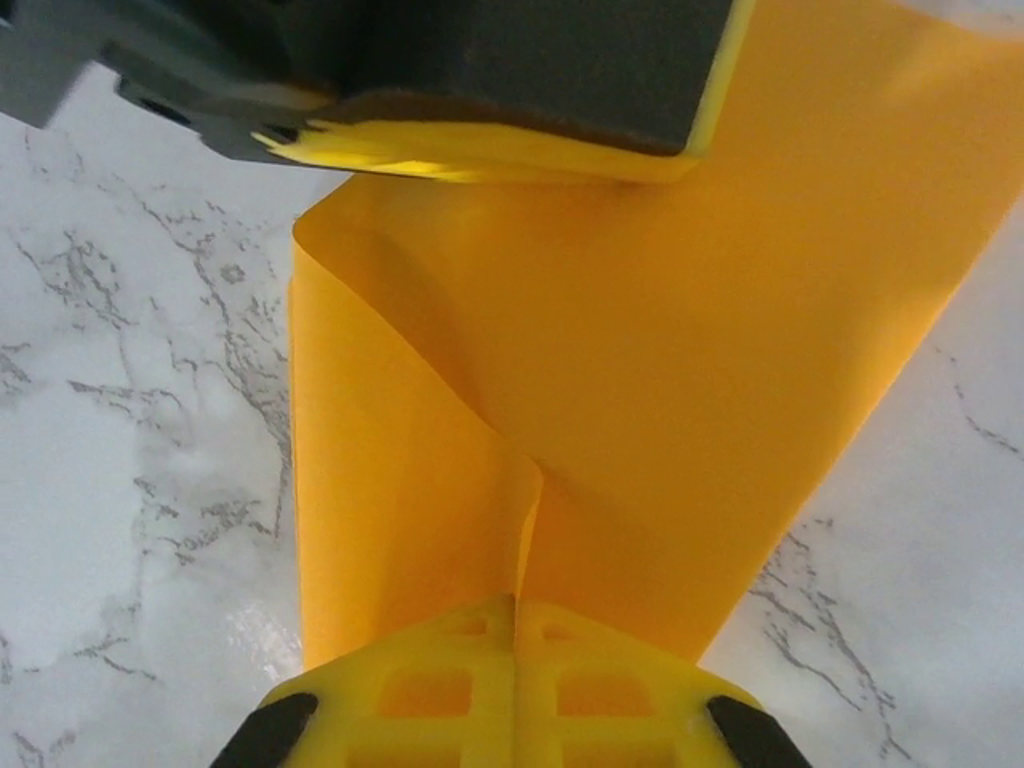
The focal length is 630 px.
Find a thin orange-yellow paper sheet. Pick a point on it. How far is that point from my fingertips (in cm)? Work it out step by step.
Where the fingertips would meet: at (515, 632), depth ~ 9.3 cm
Thin orange-yellow paper sheet: at (578, 399), depth ~ 10.2 cm
Ahead = object depth - fingertip depth = 10.2 - 9.3 = 0.9 cm
Right of the fingertips ~ 1.0 cm
Down from the fingertips ~ -3.4 cm
Total distance = sqrt(ahead**2 + right**2 + down**2) = sqrt(0.9**2 + 1.0**2 + (-3.4)**2) = 3.7 cm
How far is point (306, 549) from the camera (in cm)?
10.7
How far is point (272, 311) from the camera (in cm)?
12.2
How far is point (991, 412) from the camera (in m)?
0.09
